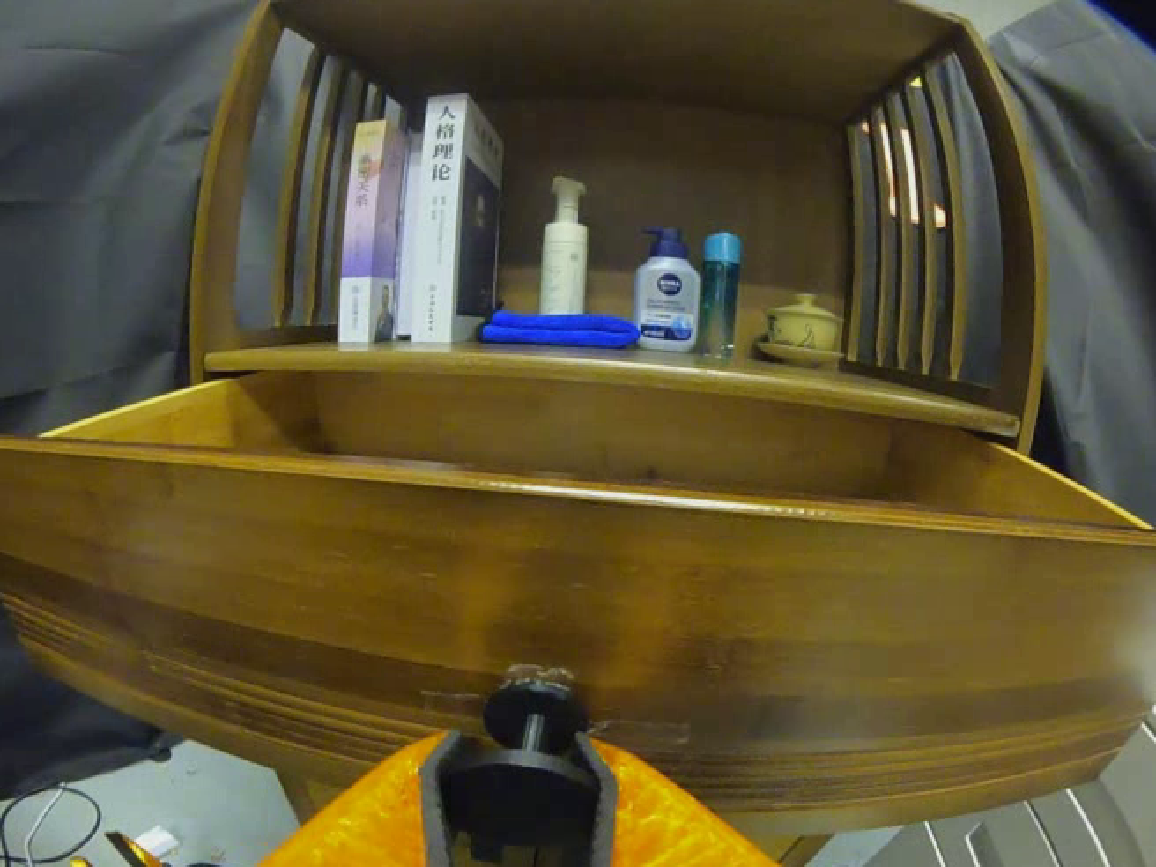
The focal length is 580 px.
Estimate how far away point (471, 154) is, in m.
0.40
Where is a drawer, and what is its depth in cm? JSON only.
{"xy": [591, 600], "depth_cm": 14.2}
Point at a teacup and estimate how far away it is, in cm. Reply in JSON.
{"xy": [804, 328], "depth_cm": 48.6}
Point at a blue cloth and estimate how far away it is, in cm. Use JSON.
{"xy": [561, 332], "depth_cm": 46.0}
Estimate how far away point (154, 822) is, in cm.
67.8
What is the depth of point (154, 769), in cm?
79.5
